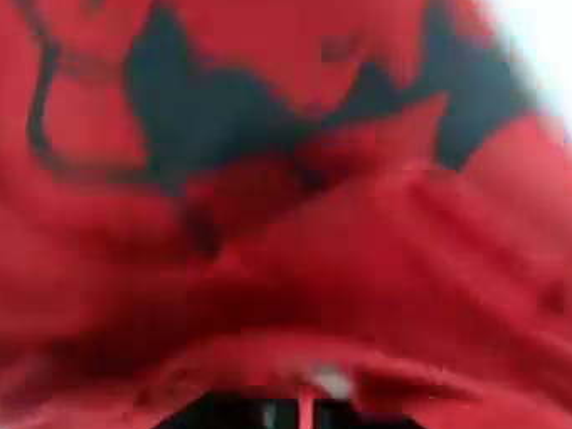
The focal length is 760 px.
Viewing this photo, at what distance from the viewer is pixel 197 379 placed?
138mm

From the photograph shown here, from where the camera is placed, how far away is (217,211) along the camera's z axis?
0.448ft

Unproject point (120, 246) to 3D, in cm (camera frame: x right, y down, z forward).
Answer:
(-3.0, 0.6, 13.9)

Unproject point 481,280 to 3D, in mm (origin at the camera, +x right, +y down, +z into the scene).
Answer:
(36, 12, 138)

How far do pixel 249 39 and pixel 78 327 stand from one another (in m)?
0.06

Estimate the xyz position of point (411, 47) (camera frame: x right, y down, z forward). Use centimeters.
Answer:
(2.1, -2.8, 13.1)

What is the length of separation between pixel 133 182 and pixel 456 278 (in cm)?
6.1

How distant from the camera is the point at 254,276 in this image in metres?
0.14

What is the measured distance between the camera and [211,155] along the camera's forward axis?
135mm

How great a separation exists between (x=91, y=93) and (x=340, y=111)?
4.2 centimetres

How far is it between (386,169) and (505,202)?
0.02 meters

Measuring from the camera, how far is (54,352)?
14.1 cm

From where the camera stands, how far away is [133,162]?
5.34 inches

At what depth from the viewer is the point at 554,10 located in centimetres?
13.6

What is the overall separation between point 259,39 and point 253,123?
14mm

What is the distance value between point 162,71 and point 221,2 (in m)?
0.01

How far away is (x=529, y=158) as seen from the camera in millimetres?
136

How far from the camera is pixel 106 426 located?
0.14 m
